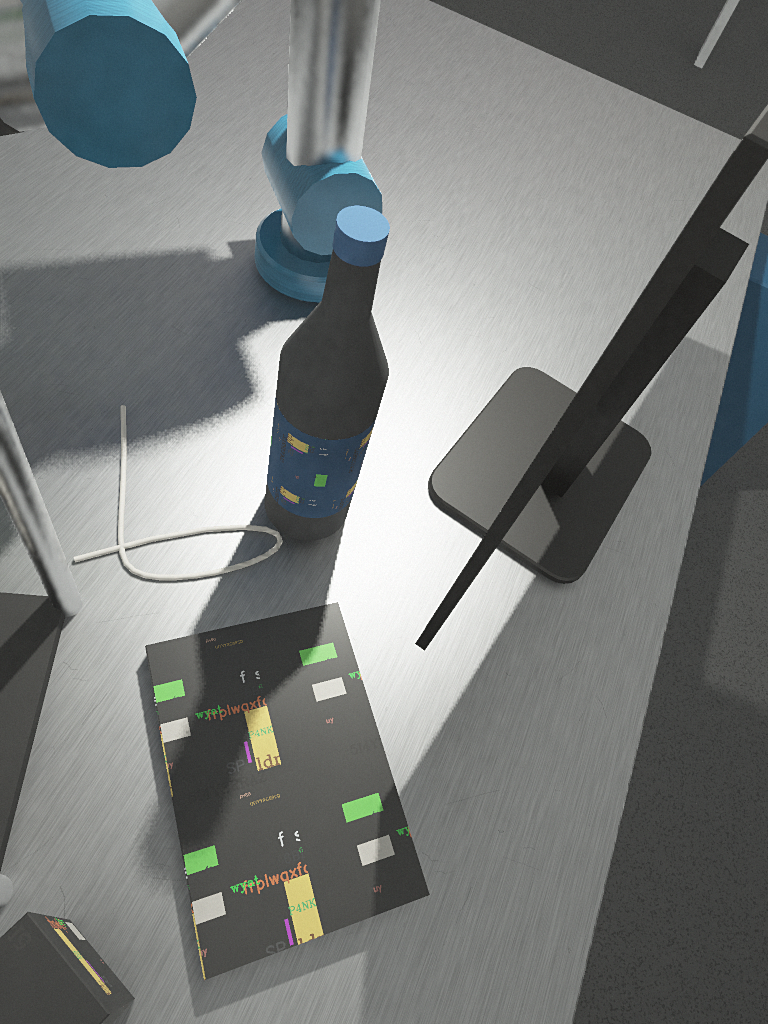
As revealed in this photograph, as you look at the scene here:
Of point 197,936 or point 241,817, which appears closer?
point 197,936

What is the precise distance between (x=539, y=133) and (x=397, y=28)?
11.77 inches

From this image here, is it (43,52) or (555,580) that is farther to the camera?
(555,580)

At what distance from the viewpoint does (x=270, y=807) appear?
500 mm

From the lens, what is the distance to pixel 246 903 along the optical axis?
18.42 inches

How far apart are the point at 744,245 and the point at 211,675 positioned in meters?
0.489

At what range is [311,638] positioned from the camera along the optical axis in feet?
1.865

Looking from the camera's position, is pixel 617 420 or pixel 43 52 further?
pixel 617 420

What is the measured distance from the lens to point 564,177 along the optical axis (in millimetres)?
1004

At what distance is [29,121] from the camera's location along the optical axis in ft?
1.539

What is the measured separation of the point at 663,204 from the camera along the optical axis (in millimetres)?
1018

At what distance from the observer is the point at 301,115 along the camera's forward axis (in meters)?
0.637

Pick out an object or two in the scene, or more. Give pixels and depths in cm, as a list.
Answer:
- book (278,786): 50.8 cm

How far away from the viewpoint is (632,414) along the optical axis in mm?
793

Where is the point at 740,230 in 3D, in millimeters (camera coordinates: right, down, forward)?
(505, -399, 1023)

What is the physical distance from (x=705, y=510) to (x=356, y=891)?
1474mm

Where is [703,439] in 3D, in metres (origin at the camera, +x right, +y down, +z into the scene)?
(0.352, -0.080, 0.794)

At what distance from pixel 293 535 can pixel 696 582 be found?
1243 millimetres
